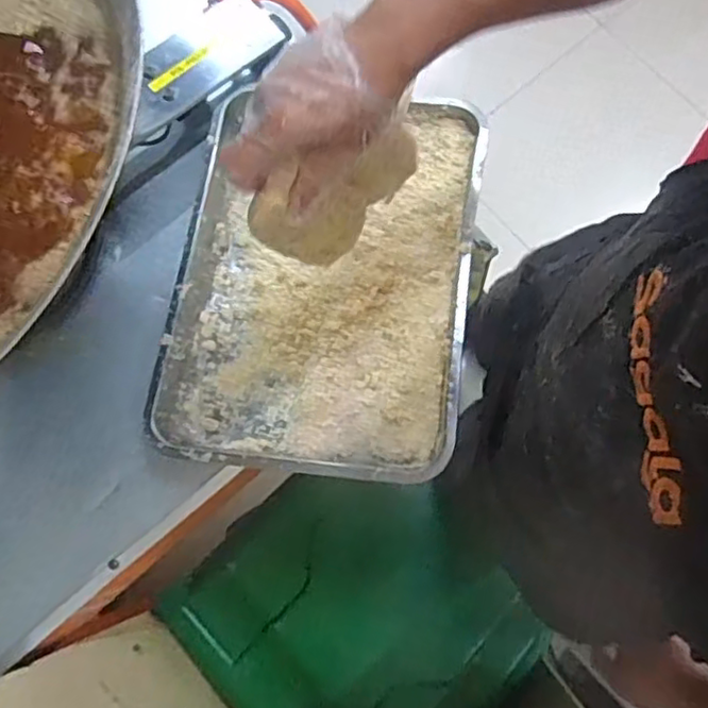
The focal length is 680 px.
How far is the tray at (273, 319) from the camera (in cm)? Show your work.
Edges: (424, 101), (374, 484)
Actual size ≈ 38.3 cm
Apparent size = √((424 − 374)² + (484 − 101)²) = 386 px
Distance from the camera = focal length × actual size / apparent size = 680 × 38.3 / 386 = 67.5 cm
